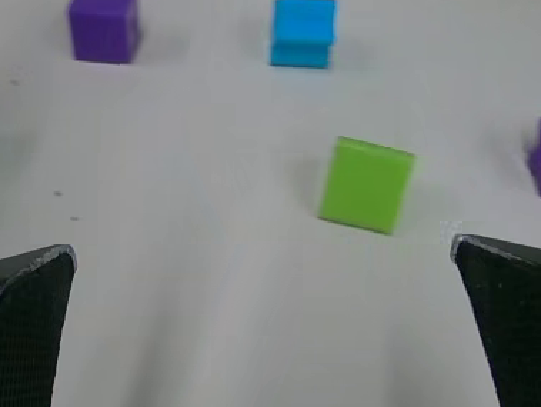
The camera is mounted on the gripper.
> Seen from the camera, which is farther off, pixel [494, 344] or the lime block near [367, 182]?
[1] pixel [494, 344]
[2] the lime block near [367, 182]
[2] the lime block near [367, 182]
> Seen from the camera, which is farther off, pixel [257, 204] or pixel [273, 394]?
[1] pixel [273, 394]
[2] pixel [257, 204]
[2] pixel [257, 204]
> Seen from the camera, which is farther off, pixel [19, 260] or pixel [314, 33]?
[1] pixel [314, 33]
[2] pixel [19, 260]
[1] pixel [314, 33]
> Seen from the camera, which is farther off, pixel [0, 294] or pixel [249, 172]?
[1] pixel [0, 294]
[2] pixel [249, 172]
[2] pixel [249, 172]
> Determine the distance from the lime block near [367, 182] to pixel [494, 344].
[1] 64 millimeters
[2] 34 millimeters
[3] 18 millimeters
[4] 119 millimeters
[4] 119 millimeters
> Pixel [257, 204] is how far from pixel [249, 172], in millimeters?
18 millimeters
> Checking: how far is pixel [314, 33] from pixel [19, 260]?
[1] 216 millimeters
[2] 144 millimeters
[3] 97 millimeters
[1] 216 millimeters
